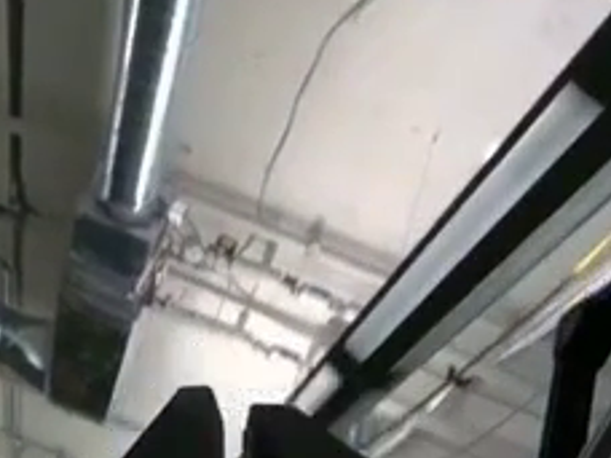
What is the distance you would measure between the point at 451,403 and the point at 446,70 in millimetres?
1056

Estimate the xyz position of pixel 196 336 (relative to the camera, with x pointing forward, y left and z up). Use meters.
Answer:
(2.381, 0.304, -0.297)

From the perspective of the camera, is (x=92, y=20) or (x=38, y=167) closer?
(x=92, y=20)

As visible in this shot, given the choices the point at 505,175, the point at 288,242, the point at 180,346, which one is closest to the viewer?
the point at 505,175

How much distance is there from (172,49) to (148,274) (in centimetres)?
67.9

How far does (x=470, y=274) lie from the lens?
1.563m

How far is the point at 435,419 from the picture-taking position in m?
2.411

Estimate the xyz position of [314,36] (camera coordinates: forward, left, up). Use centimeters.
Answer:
(156.5, -1.0, 33.6)

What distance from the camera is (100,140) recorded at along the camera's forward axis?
73.78 inches

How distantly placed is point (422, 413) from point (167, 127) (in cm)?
114.7

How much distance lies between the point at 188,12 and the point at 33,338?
143.9cm

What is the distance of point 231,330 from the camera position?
226.3 cm

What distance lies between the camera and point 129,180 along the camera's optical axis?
180.2 cm

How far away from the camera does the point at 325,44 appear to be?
5.138ft

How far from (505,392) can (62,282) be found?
112.1 centimetres

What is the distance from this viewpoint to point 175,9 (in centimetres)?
140.6

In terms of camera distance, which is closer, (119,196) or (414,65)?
(414,65)

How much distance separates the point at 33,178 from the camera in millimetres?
2048

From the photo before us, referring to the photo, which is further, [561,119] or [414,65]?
[414,65]

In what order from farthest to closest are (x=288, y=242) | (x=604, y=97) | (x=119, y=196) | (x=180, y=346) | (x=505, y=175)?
1. (x=180, y=346)
2. (x=288, y=242)
3. (x=119, y=196)
4. (x=505, y=175)
5. (x=604, y=97)

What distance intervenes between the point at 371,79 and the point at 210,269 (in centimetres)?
73.8

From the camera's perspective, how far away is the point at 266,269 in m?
2.033

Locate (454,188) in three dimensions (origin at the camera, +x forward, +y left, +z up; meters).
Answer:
(1.768, -0.280, 0.076)
